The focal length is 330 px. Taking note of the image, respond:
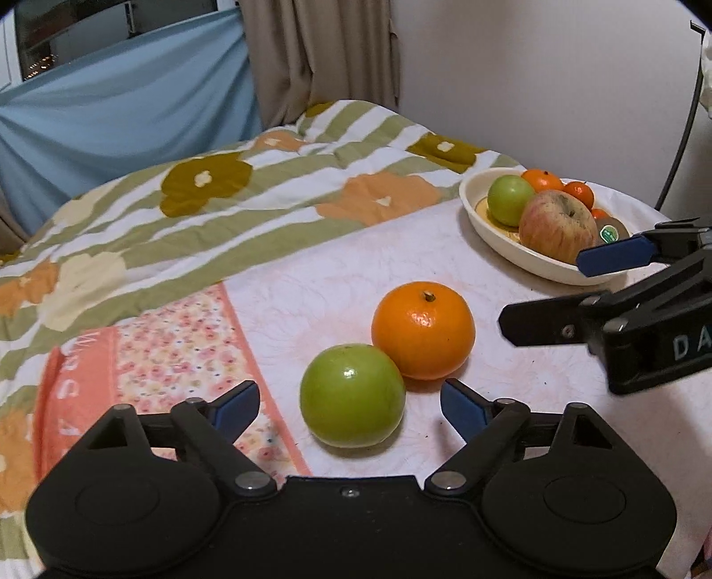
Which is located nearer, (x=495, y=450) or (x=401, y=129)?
(x=495, y=450)

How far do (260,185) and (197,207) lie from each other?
0.161m

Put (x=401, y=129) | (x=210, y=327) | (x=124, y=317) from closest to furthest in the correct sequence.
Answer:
(x=210, y=327), (x=124, y=317), (x=401, y=129)

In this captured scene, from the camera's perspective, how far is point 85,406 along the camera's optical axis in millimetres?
180

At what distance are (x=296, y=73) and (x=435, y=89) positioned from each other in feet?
1.837

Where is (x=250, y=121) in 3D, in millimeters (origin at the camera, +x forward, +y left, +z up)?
(1220, 434, 808)

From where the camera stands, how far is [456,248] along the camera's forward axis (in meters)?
0.288

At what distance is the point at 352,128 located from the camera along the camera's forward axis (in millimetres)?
982

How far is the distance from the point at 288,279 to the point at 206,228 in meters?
0.475

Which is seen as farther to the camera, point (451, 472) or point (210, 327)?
point (210, 327)

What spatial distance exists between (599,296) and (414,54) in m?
1.443

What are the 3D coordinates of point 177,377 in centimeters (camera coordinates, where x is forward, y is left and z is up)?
(20.4, 12.0, -4.7)

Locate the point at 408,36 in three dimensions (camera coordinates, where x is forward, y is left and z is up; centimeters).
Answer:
(101.7, -23.7, 113.0)

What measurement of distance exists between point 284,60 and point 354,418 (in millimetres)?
1245

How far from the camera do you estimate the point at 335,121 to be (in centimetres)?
100.0

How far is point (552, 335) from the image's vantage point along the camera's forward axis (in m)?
0.109

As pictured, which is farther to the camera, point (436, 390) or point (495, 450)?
point (436, 390)

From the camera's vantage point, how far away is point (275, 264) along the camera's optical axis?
11.32 inches

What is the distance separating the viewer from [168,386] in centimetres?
20.0

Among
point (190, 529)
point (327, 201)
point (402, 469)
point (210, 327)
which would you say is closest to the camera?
point (190, 529)

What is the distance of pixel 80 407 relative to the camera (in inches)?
7.02

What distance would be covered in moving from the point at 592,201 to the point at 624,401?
0.690 feet

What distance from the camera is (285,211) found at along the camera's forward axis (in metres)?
0.684
